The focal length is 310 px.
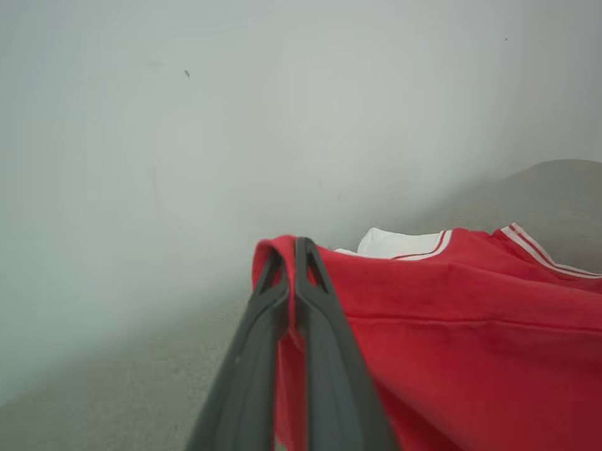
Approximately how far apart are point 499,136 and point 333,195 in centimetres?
36.6

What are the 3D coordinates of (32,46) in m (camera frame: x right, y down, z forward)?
(-0.258, -0.173, 0.265)

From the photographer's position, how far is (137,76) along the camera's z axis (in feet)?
1.026

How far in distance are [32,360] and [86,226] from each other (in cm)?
21.3

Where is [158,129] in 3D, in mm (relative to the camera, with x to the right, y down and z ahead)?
(-165, -111, 342)

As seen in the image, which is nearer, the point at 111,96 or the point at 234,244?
the point at 111,96

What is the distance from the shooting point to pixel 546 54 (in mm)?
551

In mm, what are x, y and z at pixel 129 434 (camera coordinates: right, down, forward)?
(-131, 160, 226)

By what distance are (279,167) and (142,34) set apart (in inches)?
8.65

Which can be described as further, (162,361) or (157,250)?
(157,250)

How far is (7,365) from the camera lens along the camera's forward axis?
0.374 metres

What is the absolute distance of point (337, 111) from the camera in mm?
429

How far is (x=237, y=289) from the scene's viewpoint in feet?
1.580

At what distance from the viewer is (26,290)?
0.350 m

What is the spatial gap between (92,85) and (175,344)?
0.283 metres

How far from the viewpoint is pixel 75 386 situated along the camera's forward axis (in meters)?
0.280

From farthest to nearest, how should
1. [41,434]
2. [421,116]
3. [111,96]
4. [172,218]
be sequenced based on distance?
[421,116] > [172,218] > [111,96] > [41,434]

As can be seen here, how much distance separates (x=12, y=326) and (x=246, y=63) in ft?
1.442

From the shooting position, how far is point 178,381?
0.265 meters

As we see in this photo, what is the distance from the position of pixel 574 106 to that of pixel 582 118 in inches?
2.21

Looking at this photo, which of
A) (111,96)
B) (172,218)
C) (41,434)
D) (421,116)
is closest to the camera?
(41,434)

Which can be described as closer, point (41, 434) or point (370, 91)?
point (41, 434)

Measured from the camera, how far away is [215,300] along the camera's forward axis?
18.61 inches
